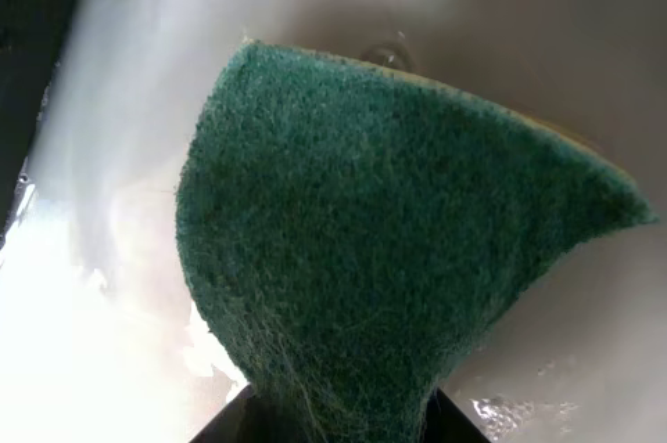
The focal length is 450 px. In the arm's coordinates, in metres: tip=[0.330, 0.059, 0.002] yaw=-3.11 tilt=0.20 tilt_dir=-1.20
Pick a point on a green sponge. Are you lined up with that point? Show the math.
Green sponge: pixel (386, 201)
Going straight down, the gripper lands at: (340, 393)
Gap right in the picture: about 0.009 m
Gap up in the picture: about 0.048 m
Picture right, in the arm's axes = (cos(yaw), sin(yaw)) = (cos(-3.11), sin(-3.11)) = (-1.000, -0.032)
Picture up, in the arm's axes = (-sin(yaw), cos(yaw)) = (0.032, -1.000)
Move = gap right * picture right + gap up * picture up = 0.009 * (-1.000, -0.032) + 0.048 * (0.032, -1.000) = (-0.007, -0.048) m
Goal = tip + move = (0.330, 0.059) + (-0.007, -0.048) = (0.323, 0.011) m
Length of the move = sqrt((-0.007)^2 + (-0.048)^2) = 0.049 m
Lined up (within 0.02 m)? 0.049 >= 0.02, so no
